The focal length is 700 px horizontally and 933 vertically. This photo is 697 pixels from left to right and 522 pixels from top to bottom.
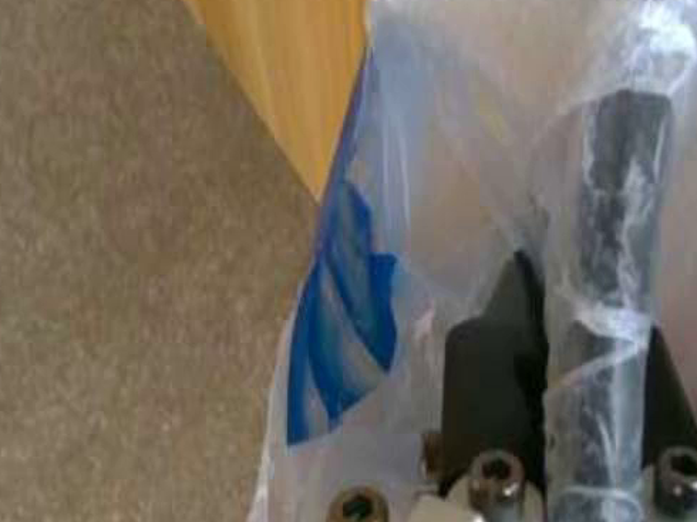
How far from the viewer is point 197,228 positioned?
0.457 metres

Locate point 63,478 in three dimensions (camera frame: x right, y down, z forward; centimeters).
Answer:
(-15.1, 8.9, 40.8)

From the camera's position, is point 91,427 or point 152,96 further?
point 152,96

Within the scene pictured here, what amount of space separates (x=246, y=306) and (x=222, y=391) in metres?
0.041

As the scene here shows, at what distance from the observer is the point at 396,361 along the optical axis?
150mm

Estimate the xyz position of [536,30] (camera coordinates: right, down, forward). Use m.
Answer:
(0.031, -0.029, 0.114)

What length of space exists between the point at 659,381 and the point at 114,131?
1.427ft

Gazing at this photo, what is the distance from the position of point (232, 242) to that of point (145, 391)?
8.3 centimetres

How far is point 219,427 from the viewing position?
16.18 inches

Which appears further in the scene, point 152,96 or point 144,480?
point 152,96

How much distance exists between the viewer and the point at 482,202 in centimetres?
13.0

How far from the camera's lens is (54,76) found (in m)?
0.505

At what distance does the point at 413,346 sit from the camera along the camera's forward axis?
147mm

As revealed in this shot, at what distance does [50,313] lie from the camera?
0.443 metres

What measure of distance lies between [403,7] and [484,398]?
5.5 cm

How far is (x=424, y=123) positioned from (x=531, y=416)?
0.160ft

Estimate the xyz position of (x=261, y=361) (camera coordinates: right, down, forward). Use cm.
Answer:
(-4.9, 4.4, 42.4)

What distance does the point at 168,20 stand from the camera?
1.693 feet

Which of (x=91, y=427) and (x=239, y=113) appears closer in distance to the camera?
(x=91, y=427)

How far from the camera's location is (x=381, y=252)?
14.6 centimetres

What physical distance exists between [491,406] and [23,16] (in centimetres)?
49.9
